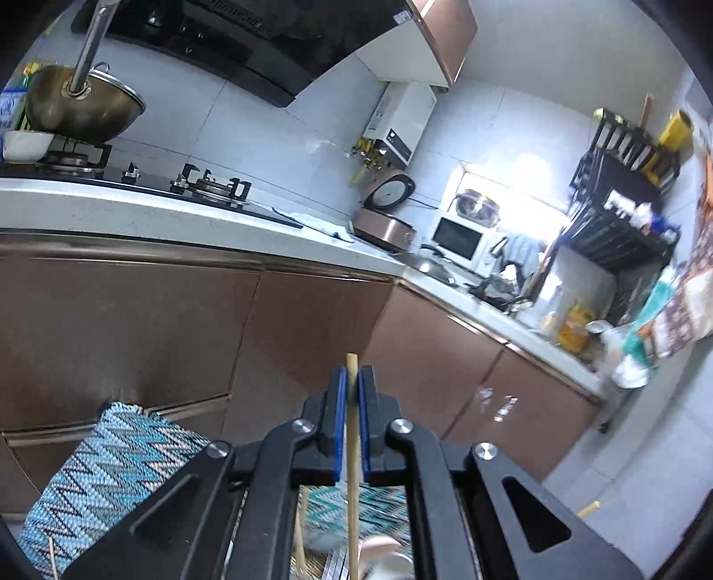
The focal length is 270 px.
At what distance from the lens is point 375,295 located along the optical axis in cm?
91.5

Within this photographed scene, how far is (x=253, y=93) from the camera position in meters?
0.70

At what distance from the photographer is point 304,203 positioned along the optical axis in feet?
3.98

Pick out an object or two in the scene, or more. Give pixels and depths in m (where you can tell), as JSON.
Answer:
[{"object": "pale wooden chopstick", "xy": [352, 469], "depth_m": 0.107}, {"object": "zigzag woven mat", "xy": [106, 482]}]

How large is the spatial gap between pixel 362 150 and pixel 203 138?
2.650ft

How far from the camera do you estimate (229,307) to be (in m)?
0.46

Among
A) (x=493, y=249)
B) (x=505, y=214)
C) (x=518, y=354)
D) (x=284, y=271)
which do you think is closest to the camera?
(x=284, y=271)

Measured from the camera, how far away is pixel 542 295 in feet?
3.80

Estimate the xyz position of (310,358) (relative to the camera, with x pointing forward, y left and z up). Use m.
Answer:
(0.787, 0.124, -0.171)

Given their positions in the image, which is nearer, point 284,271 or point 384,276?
point 284,271

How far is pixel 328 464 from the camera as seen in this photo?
0.07m

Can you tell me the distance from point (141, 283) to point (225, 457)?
0.36m

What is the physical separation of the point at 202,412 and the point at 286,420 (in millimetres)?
396

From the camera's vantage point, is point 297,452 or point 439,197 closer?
point 297,452

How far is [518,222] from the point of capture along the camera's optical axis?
4.217 feet

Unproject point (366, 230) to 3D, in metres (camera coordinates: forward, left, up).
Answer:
(1.367, -0.072, 0.356)

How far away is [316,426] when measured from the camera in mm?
81

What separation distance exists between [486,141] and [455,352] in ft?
4.19
